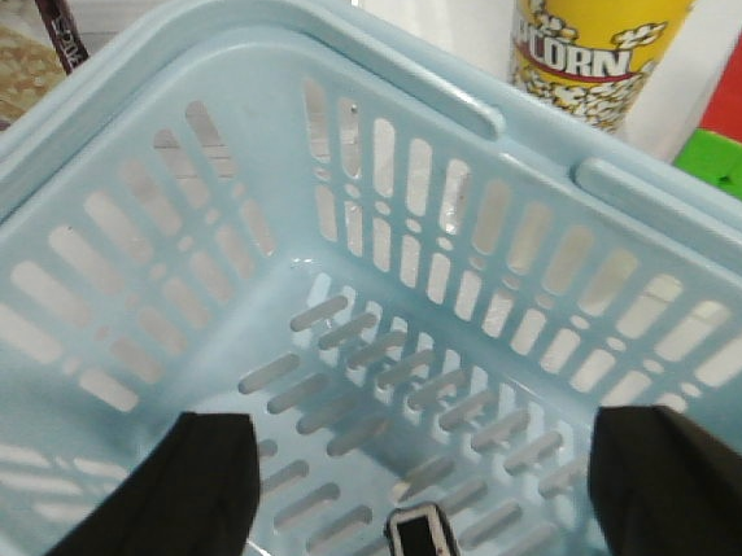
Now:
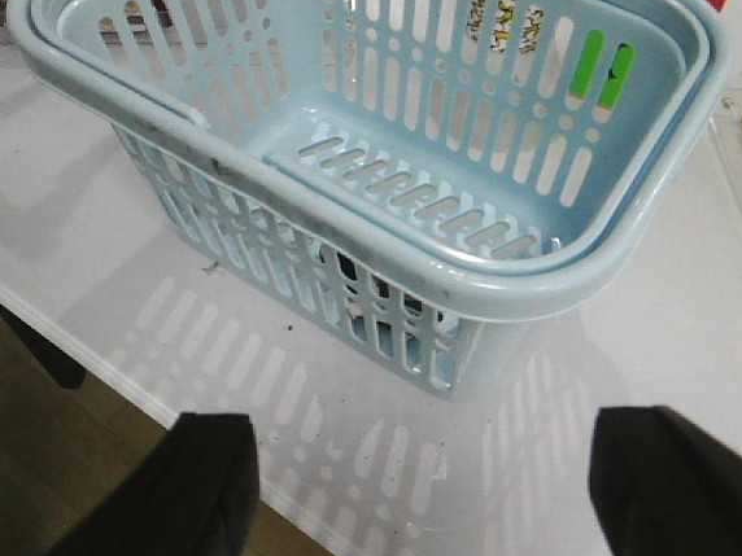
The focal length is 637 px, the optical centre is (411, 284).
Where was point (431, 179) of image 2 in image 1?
[461, 363]
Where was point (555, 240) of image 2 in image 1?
hidden
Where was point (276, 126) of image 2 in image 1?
[262, 286]
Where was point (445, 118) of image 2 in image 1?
[481, 309]
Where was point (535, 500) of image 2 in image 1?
out of view
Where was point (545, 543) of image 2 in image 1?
out of view
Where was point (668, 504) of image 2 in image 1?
on the gripper
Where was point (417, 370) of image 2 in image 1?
out of view
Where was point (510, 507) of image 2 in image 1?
out of view
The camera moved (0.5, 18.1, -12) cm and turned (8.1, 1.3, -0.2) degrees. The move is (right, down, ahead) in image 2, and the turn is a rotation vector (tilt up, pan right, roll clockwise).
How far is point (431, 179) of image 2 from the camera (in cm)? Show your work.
Same point in image 1: (461, 363)
Lens distortion: small
Without the rotation = (461, 363) rotated by (-8.1, -1.3, 0.2) degrees = (447, 457)
Shift in y = 457 - 179 = 278 px
Pixels from centre = 457 - 284 = 173 px
Depth = (focal length · move down - pixels from centre · move ahead) / shift = (637 · 18.1 - 173 · (-12)) / 278 = (11529.7 - (-2076)) / 278 = 13605.7 / 278 = 48.9 cm
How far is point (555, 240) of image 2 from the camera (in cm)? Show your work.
Same point in image 1: hidden, so can't triangulate
Depth ≈ 46.5 cm
